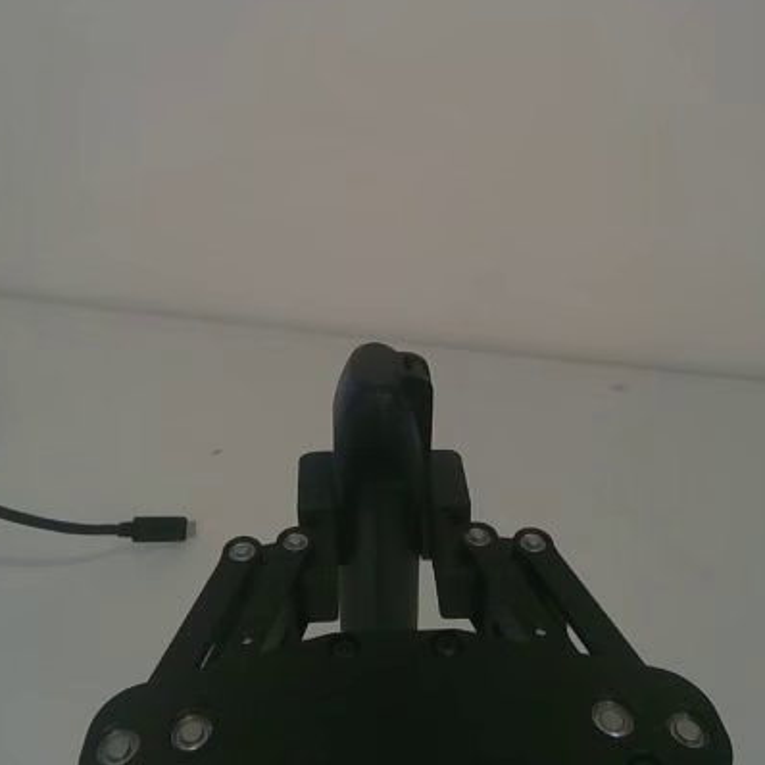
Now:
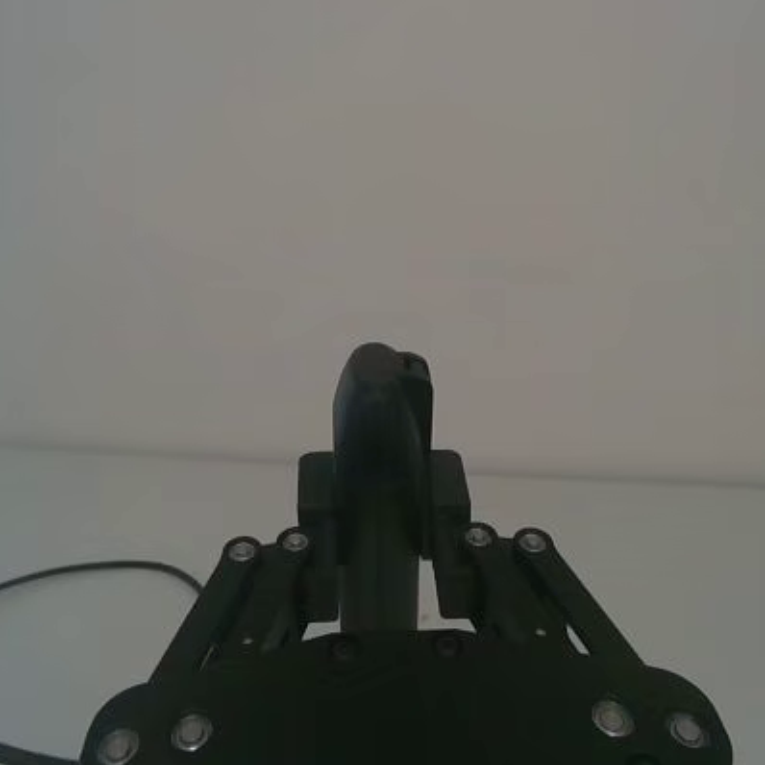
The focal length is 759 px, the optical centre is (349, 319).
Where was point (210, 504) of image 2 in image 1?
[14, 339]
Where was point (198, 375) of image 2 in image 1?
[14, 210]
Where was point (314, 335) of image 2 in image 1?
[141, 175]
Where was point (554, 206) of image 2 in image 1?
[395, 59]
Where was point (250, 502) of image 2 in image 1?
[58, 339]
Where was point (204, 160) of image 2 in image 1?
out of view
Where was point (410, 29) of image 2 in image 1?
out of view
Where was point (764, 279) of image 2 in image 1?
[585, 156]
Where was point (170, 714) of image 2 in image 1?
on the gripper
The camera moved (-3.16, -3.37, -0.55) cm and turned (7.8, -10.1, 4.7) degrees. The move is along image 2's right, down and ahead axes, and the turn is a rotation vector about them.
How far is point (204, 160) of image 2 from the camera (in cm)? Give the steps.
Match in image 1: out of view, so can't triangulate
Depth ≈ 58.0 cm
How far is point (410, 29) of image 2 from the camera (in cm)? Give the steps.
Match in image 1: out of view, so can't triangulate
Depth ≈ 50.9 cm
